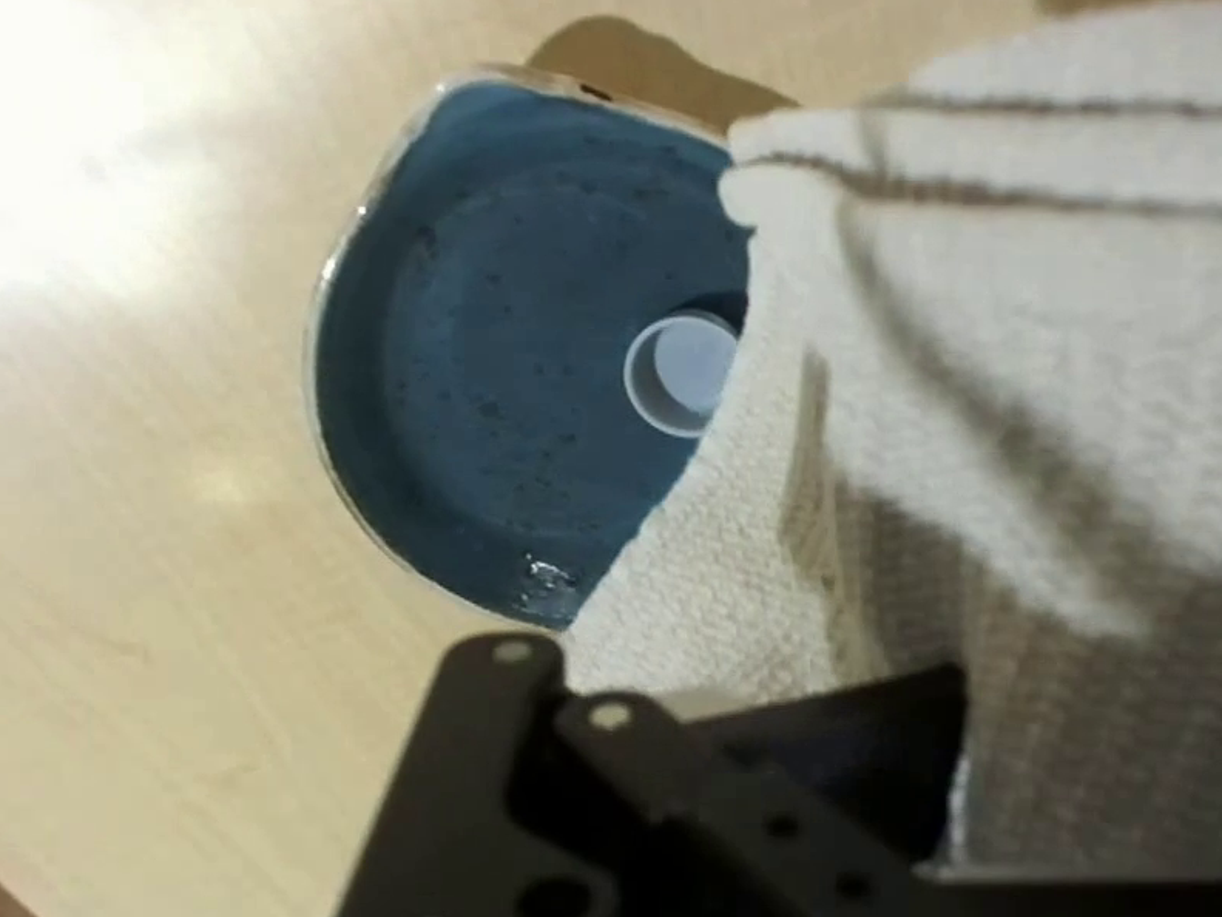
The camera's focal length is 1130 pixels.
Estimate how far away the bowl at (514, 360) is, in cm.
38.3
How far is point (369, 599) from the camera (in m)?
0.435
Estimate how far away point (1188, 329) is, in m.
0.121
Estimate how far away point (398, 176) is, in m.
0.326
